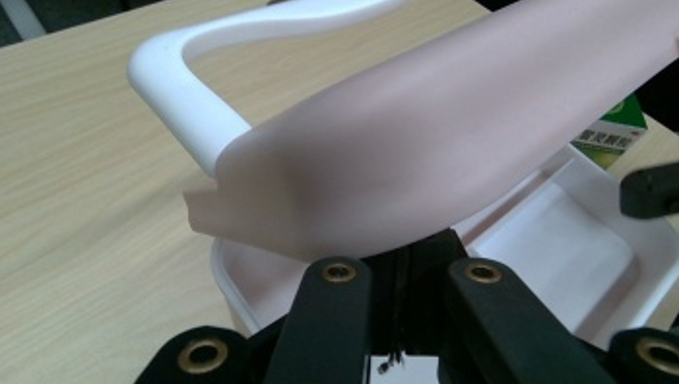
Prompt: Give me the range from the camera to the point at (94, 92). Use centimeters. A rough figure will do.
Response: 41 centimeters

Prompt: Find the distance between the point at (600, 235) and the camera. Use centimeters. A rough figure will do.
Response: 26 centimeters

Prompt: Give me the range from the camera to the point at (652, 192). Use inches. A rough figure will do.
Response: 8 inches

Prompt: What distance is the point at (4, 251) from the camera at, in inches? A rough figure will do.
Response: 12 inches

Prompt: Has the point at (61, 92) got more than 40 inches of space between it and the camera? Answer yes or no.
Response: no

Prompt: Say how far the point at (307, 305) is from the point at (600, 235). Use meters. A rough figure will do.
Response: 0.26 meters

